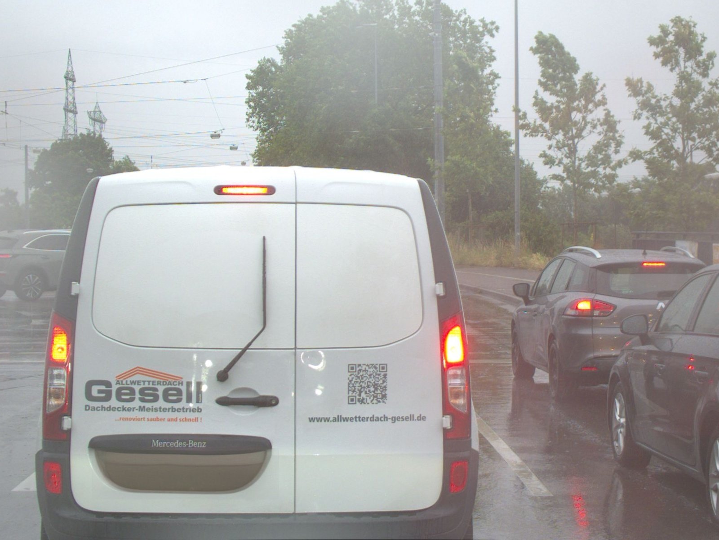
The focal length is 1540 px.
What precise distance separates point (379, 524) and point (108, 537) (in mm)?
1006

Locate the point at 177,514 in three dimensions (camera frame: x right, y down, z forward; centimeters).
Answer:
(-68, 90, 574)

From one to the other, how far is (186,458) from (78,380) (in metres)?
0.50

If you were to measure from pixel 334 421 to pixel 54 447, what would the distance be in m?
1.05

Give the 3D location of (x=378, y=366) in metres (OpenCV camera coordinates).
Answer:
(0.07, 0.36, 5.78)

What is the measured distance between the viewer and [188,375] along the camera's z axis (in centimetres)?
577

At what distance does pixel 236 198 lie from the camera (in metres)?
5.85

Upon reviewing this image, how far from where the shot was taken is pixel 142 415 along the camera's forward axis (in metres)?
5.78

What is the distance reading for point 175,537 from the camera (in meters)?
5.70

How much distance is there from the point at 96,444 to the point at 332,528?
94 cm

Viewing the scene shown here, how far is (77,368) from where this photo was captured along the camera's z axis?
19.0ft

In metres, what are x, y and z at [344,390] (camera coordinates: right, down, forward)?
(-0.06, 0.45, 5.80)

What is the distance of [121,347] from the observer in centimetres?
578

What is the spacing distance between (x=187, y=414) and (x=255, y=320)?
43 cm

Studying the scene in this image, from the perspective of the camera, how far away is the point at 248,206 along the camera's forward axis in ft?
20.8

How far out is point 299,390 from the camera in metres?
5.78

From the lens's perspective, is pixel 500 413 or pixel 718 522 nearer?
pixel 500 413

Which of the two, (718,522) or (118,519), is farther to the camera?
(718,522)

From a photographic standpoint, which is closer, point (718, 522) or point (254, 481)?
point (254, 481)

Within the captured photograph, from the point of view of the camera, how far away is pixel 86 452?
5771 millimetres

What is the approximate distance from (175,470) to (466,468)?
110cm
